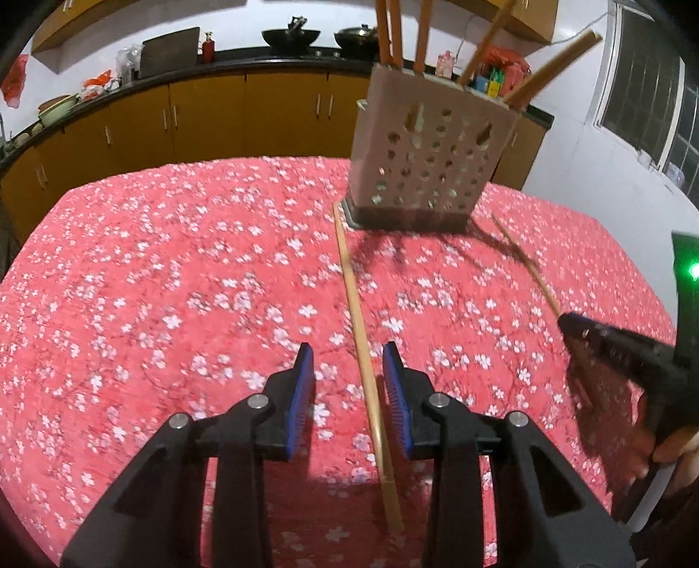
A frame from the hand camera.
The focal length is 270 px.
<question>Do you think the point at (375, 315) or the point at (188, 349) is closer to the camera?</question>
<answer>The point at (188, 349)</answer>
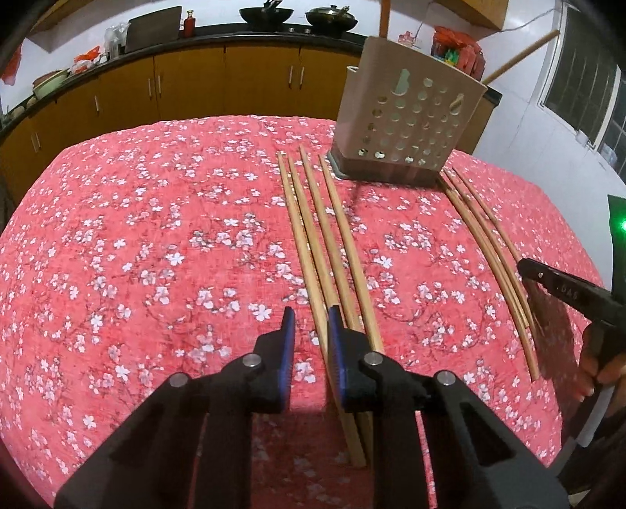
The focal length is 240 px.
<question>Do you think the point at (246, 147) or the point at (230, 93) is closer to the camera?</question>
<answer>The point at (246, 147)</answer>
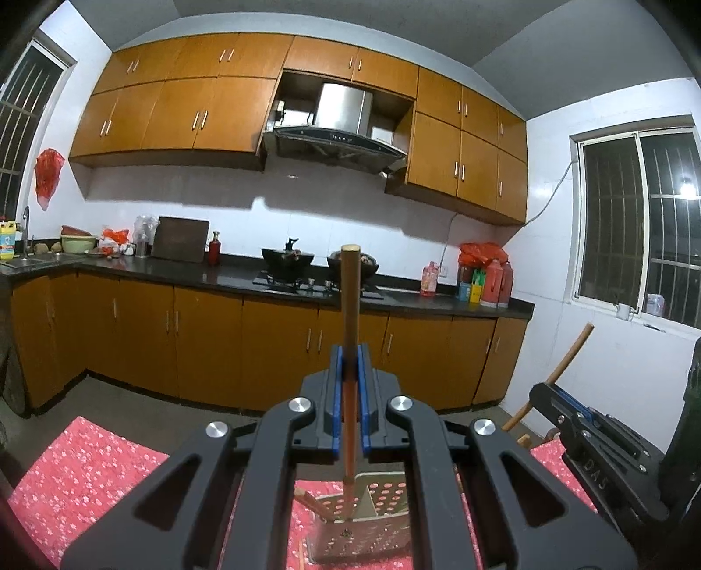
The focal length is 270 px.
<question>Do you think the point at (527, 105) or the point at (239, 376) is closer to the camera?</question>
<answer>The point at (239, 376)</answer>
